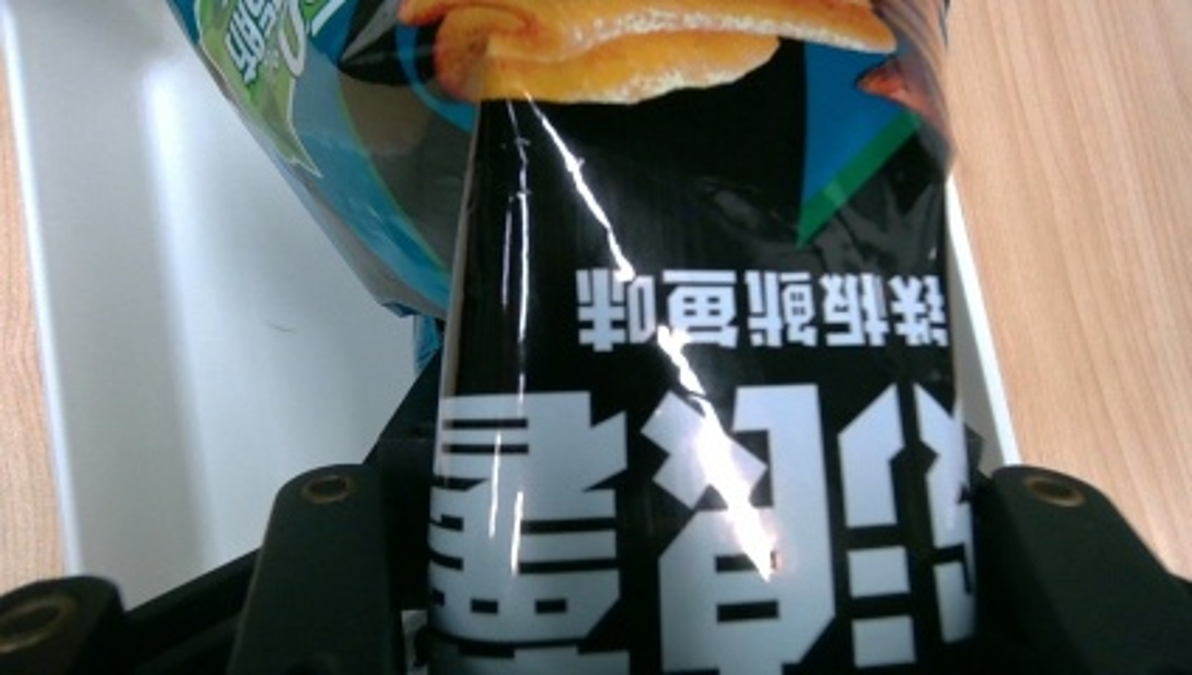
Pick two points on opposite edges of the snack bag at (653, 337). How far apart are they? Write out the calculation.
Actual size ≈ 5.2 cm
Edge pixels: (444, 347), (949, 323)
Size in pixels = √((949 − 444)² + (347 − 323)²) = 506 px
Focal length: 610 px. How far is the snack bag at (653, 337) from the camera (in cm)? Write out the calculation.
Distance from the camera = focal length × actual size ÷ size in pixels = 610 × 5.2 ÷ 506 = 6.3 cm
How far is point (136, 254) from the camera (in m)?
0.162
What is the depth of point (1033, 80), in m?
0.267
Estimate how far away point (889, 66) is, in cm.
6.2
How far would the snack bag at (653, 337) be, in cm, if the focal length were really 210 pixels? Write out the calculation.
Distance from the camera = focal length × actual size ÷ size in pixels = 210 × 5.2 ÷ 506 = 2.2 cm
